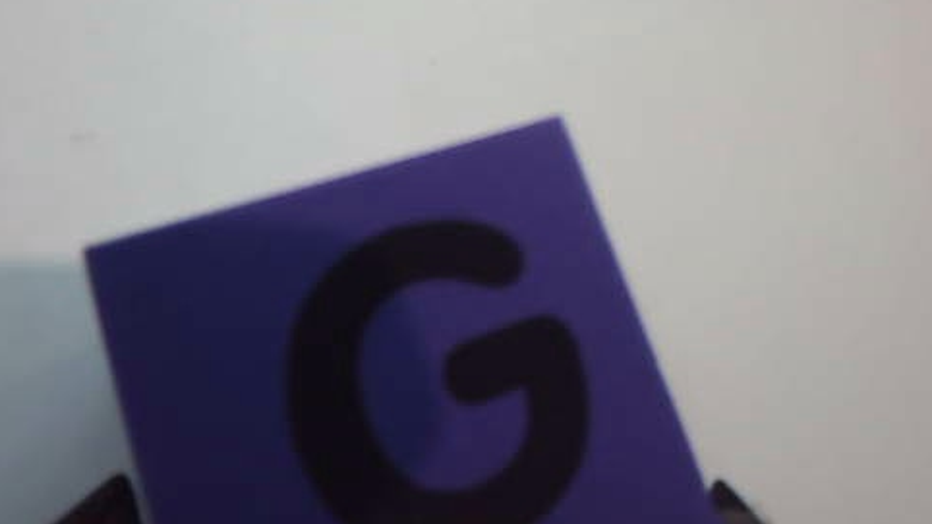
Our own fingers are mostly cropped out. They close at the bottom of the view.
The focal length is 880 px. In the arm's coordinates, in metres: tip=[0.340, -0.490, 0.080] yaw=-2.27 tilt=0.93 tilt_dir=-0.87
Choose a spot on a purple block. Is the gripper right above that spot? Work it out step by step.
Purple block: at (399, 408)
Going straight down, the gripper lands at: (417, 512)
Error right in the picture ~ -0.005 m
Error up in the picture ~ 0.009 m
Picture right, in the arm's axes = (cos(yaw), sin(yaw)) = (cos(-2.27), sin(-2.27)) = (-0.644, -0.765)
Picture up, in the arm's axes = (-sin(yaw), cos(yaw)) = (0.765, -0.644)
Move = error right * picture right + error up * picture up = -0.005 * (-0.644, -0.765) + 0.009 * (0.765, -0.644) = (0.010, -0.002) m
Target = tip + move = (0.340, -0.490) + (0.010, -0.002) = (0.350, -0.492) m
Length of the move = sqrt(0.010**2 + (-0.002)**2) = 0.010 m
Lined up (within 0.02 m)? 0.010 < 0.02, so yes
